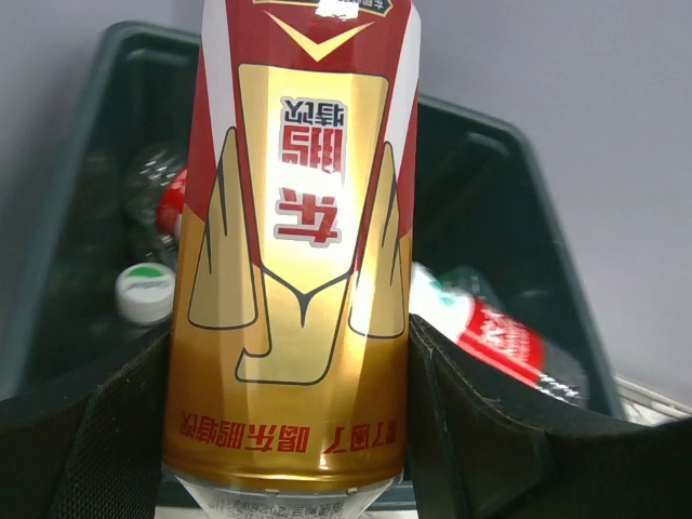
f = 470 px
straight-line distance the red-gold bottle at (x=293, y=216) to point (x=189, y=249) ... 27 millimeters.
nearest pick (point (x=511, y=301), point (x=325, y=258)) ... Point (x=325, y=258).
the red-gold bottle at (x=293, y=216) camera range ... 111 millimeters.
